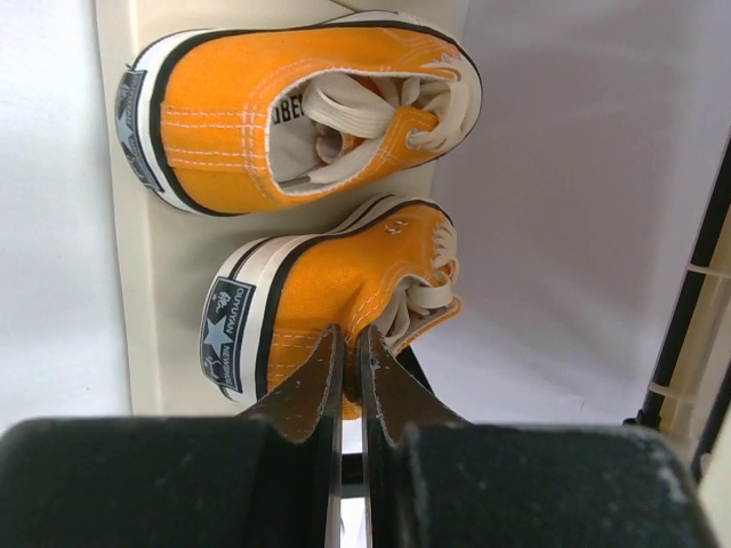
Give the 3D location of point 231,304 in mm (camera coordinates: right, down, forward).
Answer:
(-46, 9, 155)

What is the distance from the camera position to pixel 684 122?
1.040 ft

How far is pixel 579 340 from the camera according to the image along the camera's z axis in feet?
1.223

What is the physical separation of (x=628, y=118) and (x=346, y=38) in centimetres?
25.6

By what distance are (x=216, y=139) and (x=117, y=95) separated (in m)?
0.050

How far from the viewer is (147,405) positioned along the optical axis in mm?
206

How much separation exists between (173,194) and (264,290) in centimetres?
4.7

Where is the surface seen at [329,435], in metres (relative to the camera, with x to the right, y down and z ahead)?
(-0.005, 0.024, 0.067)

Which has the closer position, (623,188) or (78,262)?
(78,262)

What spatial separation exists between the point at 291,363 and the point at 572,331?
30.2 centimetres

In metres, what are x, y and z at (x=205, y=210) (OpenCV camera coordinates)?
(-0.058, -0.024, 0.163)

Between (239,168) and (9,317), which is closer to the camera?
(239,168)

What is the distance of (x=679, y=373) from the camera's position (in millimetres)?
276

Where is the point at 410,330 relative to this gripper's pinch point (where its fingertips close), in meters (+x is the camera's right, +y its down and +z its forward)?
(0.022, 0.002, 0.035)

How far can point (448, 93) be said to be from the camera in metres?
0.196

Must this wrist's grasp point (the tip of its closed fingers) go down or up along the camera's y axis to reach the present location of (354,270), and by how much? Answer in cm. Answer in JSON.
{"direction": "up", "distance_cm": 2.3}

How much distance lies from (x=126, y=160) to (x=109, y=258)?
47mm

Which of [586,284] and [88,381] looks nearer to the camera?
[88,381]

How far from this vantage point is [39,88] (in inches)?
6.21

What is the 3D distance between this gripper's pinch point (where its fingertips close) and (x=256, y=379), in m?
0.036

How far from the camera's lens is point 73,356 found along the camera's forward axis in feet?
0.625

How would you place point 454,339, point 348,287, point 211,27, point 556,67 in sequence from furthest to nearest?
1. point 454,339
2. point 556,67
3. point 211,27
4. point 348,287

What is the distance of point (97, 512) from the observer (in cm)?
3.0

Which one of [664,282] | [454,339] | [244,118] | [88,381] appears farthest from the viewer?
[454,339]

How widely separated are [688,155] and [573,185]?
0.077m

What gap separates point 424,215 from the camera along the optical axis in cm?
21.1

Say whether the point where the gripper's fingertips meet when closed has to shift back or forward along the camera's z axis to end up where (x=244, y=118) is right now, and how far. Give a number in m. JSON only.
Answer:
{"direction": "back", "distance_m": 0.025}
